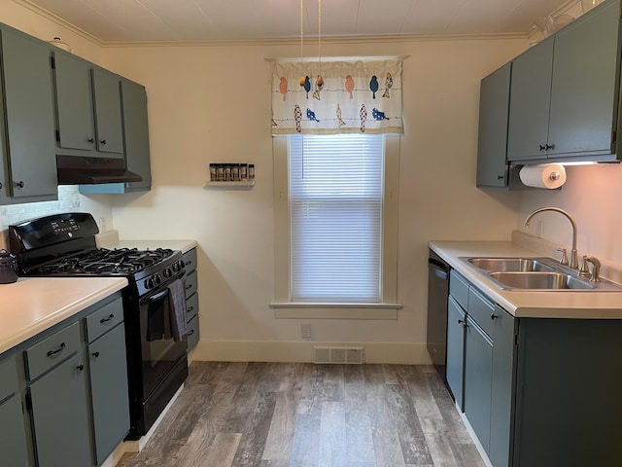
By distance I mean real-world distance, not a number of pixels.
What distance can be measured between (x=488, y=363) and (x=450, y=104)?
2.05m

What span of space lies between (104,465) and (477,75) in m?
3.50

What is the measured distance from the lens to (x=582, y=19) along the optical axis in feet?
6.55

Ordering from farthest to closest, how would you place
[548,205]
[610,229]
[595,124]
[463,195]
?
[463,195]
[548,205]
[610,229]
[595,124]

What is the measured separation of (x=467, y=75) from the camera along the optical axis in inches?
134

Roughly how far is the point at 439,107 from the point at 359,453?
2.49 meters

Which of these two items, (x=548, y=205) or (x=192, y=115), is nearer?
(x=548, y=205)

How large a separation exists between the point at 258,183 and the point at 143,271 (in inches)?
52.3

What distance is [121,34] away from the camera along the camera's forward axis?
3.30 m

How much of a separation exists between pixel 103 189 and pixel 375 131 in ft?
6.66

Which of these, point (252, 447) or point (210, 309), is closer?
point (252, 447)

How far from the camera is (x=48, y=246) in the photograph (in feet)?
8.95

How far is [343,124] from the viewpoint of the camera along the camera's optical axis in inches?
135

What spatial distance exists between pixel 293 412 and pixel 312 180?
67.5 inches

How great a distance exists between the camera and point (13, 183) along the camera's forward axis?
7.02 feet

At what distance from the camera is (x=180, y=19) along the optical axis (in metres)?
3.00

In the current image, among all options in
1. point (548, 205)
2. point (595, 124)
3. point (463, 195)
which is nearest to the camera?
point (595, 124)

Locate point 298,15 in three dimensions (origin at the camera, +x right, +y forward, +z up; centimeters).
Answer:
(-8, 291, 141)

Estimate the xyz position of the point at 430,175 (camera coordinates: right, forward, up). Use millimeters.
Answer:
(931, 3521, 452)

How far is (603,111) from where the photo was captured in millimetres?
1850

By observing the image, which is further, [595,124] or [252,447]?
[252,447]

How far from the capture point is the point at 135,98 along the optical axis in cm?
334

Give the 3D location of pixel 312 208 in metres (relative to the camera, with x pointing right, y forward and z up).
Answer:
(0.01, 3.61, 0.20)
